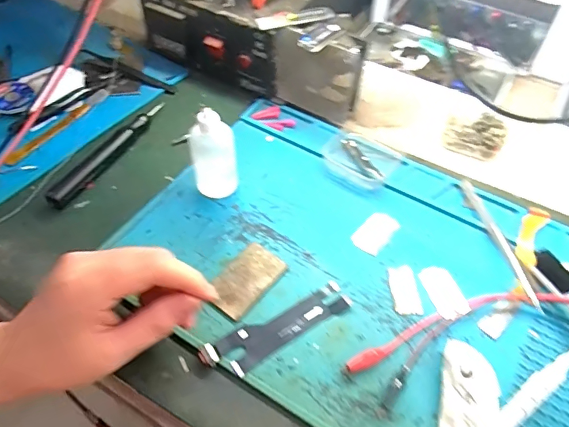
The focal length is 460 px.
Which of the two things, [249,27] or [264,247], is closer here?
[264,247]

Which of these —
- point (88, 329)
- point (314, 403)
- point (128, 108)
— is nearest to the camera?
point (88, 329)

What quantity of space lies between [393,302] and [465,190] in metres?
0.136

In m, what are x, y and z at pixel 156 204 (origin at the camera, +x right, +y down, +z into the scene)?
(-0.110, -0.008, 0.398)

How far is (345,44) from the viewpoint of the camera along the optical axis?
41.1 centimetres

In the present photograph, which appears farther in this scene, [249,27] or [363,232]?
[249,27]

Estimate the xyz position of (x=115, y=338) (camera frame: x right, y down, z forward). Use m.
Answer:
(-0.099, 0.073, 0.274)

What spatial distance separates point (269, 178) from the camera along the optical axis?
1.364 feet

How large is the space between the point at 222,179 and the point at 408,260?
0.170 metres

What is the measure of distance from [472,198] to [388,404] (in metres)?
0.200

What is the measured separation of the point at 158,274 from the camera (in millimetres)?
272

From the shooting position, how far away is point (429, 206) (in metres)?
0.393

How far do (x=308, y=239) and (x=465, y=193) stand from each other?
0.494ft

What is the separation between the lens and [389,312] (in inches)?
13.25

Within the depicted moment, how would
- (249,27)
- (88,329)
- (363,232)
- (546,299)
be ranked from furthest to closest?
(249,27) > (363,232) > (546,299) > (88,329)

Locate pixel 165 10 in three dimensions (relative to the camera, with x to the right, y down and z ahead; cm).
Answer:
(-11.9, -20.4, 46.4)

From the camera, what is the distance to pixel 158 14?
0.474 metres

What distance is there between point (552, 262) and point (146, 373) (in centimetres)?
30.6

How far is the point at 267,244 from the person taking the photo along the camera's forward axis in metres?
0.372

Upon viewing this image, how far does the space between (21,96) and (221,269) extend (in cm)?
28.0

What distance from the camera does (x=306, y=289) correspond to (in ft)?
1.140

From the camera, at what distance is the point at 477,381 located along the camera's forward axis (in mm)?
295
